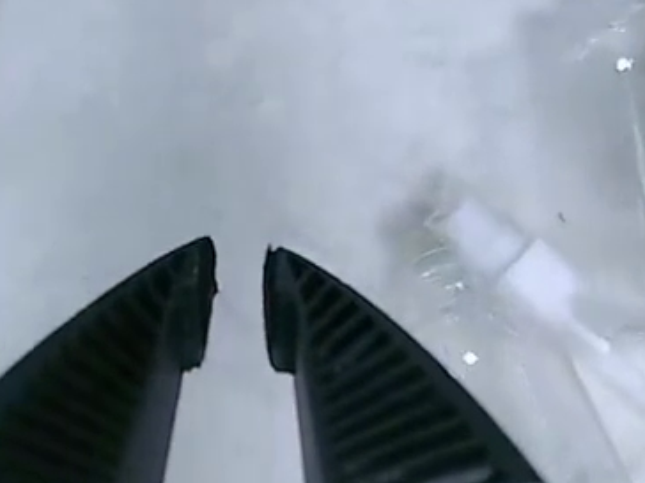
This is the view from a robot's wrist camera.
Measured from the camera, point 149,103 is 27 cm away.
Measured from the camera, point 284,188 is 26 cm away.
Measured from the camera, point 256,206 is 26 cm away.
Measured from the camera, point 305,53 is 28 cm away.
